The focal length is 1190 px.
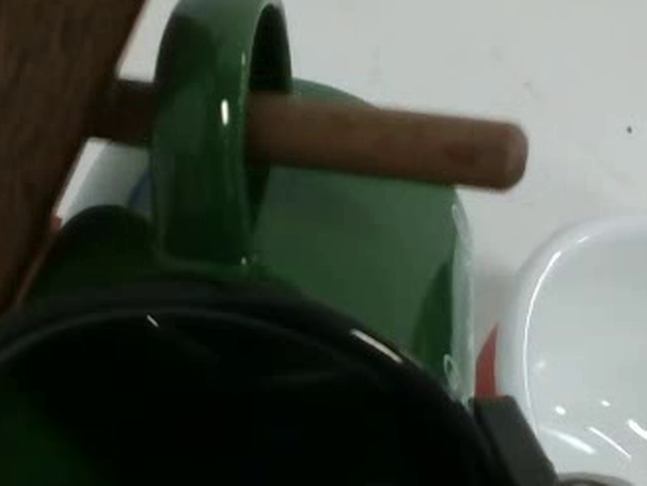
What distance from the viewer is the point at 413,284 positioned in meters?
0.18

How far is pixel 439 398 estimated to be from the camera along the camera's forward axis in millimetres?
160

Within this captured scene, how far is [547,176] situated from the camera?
448 millimetres

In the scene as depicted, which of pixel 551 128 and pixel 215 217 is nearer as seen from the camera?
pixel 215 217

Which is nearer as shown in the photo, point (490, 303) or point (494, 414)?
point (494, 414)

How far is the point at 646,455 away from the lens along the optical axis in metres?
0.37

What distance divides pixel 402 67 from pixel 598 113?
0.09m

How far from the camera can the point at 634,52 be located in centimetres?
52.3

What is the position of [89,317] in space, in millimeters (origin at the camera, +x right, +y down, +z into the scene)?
(-30, 10, 151)

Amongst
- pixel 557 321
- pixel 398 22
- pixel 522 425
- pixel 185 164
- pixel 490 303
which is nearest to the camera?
pixel 185 164

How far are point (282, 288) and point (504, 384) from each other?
13.7 centimetres

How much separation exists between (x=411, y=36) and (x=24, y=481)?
298 mm

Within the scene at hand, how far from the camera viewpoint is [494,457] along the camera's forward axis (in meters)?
0.17

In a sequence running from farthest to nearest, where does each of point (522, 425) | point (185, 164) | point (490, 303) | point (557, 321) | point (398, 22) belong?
point (398, 22), point (490, 303), point (557, 321), point (522, 425), point (185, 164)

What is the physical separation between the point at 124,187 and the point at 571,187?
0.30 metres

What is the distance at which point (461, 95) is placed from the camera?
449 millimetres

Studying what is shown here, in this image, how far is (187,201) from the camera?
0.15 m

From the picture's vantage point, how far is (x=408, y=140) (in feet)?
0.51

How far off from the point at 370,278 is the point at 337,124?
25mm

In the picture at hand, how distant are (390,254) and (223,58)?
42 mm

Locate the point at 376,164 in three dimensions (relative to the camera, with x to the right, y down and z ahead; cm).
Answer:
(0.7, -1.0, 15.9)

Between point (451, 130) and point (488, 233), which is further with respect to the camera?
point (488, 233)

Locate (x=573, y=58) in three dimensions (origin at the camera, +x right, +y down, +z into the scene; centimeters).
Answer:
(10.1, -7.5, 49.8)
